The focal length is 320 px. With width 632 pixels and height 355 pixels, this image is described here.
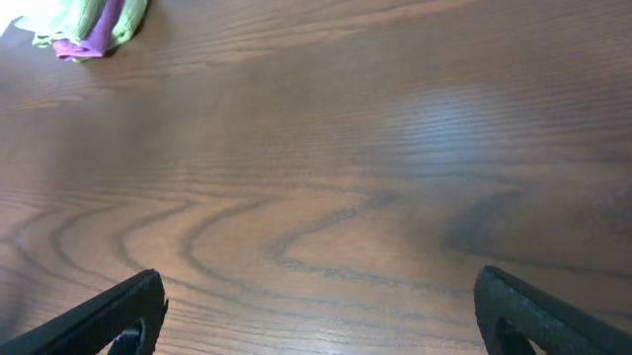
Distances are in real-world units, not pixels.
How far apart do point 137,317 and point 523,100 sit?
10.39 inches

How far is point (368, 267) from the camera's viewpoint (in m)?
0.225

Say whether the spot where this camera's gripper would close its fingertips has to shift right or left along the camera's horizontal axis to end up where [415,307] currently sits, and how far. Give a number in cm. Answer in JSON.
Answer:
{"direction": "right", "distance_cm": 6.6}

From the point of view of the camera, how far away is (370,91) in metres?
0.286

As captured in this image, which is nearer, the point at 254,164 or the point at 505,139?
the point at 505,139

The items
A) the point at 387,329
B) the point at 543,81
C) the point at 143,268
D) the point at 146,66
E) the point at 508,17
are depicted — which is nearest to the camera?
the point at 387,329

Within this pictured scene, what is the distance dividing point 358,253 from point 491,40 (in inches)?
8.02

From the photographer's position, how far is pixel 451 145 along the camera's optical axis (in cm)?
23.8

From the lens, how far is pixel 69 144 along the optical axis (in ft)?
1.476

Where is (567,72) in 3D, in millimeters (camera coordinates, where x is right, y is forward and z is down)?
(182, 226, -74)

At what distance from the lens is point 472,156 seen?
22.9 cm

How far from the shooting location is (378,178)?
24.9cm

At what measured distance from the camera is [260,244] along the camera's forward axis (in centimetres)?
26.7

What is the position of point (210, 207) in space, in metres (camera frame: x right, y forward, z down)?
(-0.097, 0.303, 0.030)

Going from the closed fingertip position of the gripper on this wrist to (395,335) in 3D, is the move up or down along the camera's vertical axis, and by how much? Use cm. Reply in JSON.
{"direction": "down", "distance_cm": 6.7}

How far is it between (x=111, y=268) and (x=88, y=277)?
0.103ft

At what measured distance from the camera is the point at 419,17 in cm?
29.8

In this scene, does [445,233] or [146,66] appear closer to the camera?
[445,233]

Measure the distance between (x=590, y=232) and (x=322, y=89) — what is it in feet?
0.749

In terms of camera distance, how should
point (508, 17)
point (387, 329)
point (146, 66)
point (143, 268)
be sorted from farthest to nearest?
1. point (146, 66)
2. point (143, 268)
3. point (508, 17)
4. point (387, 329)

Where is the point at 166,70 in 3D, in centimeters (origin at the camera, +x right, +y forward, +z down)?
(-19.8, 42.9, -14.2)

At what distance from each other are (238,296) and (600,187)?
0.258 metres

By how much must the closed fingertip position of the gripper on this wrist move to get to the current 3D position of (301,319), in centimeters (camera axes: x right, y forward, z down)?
(-0.8, 13.4, 6.8)

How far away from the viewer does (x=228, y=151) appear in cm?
32.3

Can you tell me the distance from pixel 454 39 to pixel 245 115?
0.685 feet

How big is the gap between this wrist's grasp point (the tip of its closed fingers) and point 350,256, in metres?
0.144

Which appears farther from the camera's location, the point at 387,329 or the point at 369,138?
the point at 369,138
